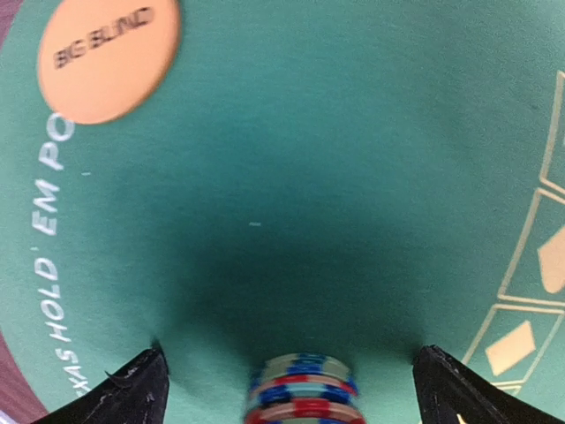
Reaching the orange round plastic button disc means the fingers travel 0.052 meters to the left, 0.102 meters up and 0.015 meters forward.
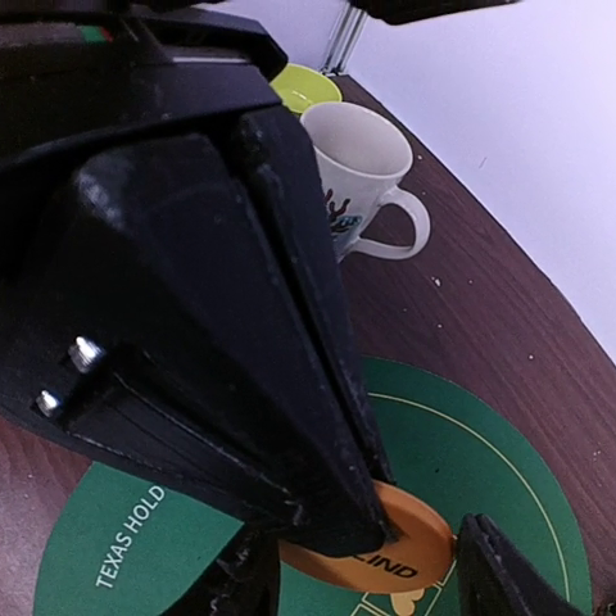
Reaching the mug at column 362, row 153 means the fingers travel 0.000 meters to the left, 0.063 meters up and 0.329 meters forward.
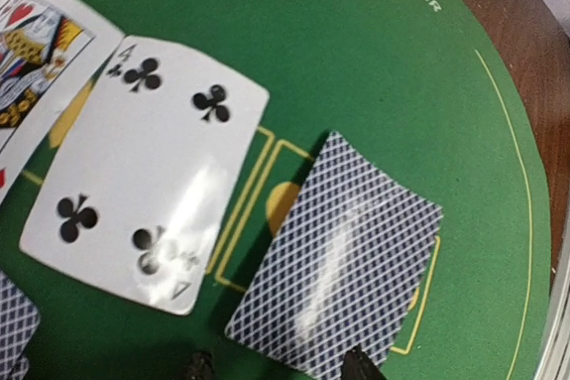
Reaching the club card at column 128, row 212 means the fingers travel 0.046 meters to the left, 0.042 meters up and 0.020 meters forward.
